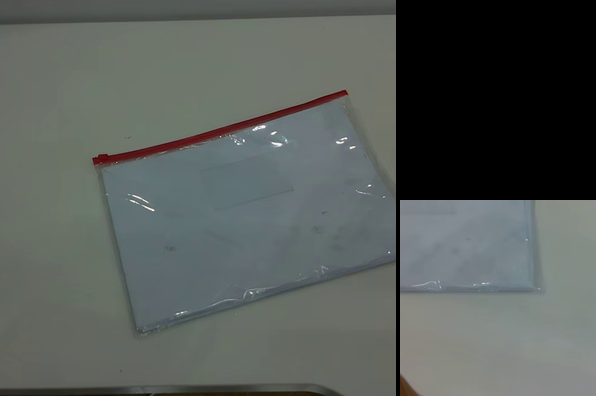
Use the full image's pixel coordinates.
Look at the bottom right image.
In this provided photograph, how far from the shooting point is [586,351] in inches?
18.25

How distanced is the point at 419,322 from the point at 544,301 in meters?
0.150

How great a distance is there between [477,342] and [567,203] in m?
0.235

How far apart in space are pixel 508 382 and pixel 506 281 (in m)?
0.124

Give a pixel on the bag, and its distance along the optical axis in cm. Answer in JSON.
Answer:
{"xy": [430, 218], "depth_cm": 52.9}

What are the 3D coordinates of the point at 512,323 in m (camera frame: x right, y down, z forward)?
(0.017, 0.031, 0.476)

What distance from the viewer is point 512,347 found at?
0.465 meters

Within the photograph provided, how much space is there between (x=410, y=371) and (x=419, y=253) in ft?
0.482

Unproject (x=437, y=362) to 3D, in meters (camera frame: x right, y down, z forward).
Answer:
(-0.067, 0.072, 0.458)

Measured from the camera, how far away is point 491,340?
1.535ft

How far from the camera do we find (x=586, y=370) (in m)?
0.455

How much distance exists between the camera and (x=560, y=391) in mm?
446

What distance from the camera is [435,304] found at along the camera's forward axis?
19.07 inches

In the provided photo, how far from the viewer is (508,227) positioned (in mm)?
527

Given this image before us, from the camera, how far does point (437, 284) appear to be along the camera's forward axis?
49.4 centimetres
